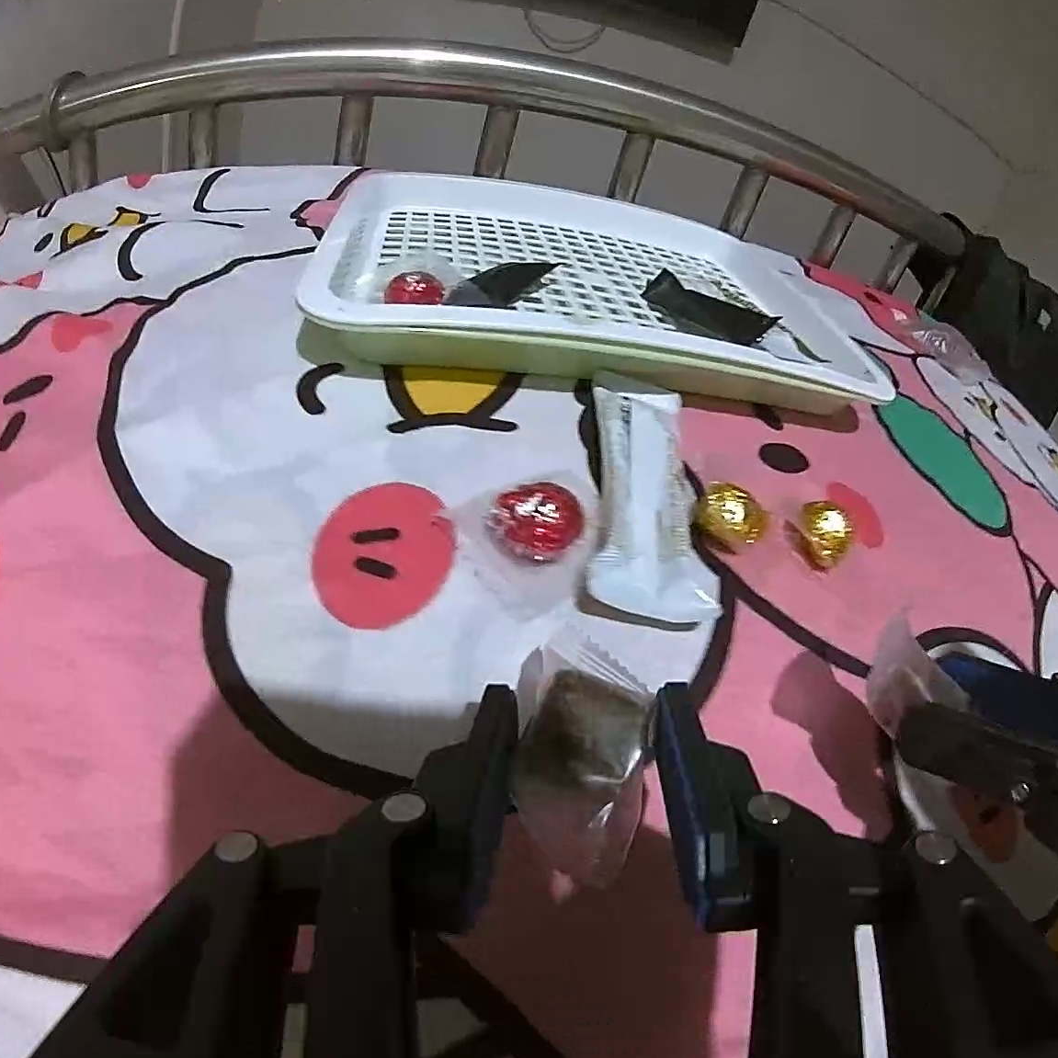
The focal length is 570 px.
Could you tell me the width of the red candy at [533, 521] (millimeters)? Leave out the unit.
27

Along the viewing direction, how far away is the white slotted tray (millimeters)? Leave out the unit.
217

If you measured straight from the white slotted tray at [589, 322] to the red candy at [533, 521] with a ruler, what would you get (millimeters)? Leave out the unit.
100

